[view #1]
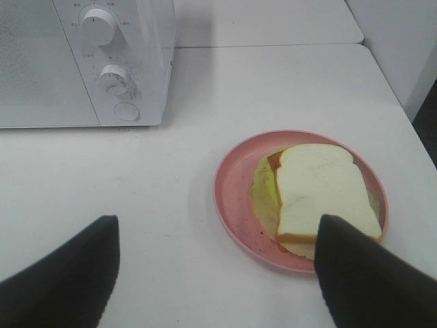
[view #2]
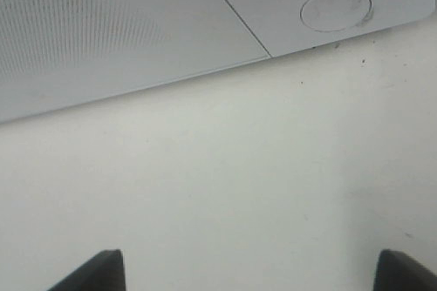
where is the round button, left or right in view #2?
right
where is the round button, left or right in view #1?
left
